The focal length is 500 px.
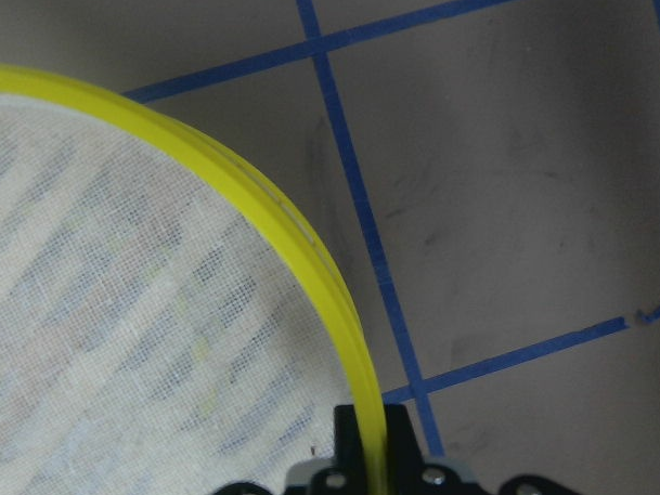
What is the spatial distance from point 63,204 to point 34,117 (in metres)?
0.025

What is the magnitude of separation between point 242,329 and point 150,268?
3.4 centimetres

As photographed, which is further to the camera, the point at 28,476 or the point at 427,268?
the point at 427,268

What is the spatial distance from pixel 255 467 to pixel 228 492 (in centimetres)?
6.0

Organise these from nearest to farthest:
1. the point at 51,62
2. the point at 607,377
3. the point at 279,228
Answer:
1. the point at 279,228
2. the point at 51,62
3. the point at 607,377

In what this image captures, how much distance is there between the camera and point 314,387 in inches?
6.08

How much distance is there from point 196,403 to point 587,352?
29.1 centimetres

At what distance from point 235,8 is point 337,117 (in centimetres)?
9.4

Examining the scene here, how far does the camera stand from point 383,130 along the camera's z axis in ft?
1.078

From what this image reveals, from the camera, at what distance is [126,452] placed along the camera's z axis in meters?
0.165

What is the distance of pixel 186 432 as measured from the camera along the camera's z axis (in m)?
0.163

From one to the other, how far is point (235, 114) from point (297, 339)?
0.210 m

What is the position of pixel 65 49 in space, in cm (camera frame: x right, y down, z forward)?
(-16.5, -12.4, 31.3)

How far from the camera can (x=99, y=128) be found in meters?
0.143

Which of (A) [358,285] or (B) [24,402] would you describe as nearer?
(B) [24,402]

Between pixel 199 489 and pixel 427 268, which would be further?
pixel 427 268

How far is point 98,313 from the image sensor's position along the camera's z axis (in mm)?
157

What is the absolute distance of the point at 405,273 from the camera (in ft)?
1.100

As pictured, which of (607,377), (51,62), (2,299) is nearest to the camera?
(2,299)

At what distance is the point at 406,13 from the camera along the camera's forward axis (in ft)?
1.065

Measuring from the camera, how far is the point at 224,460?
0.164 m

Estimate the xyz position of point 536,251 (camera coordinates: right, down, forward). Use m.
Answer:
(0.141, 0.003, 0.340)

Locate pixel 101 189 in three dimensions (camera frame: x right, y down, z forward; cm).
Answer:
(-6.7, -1.7, 14.8)
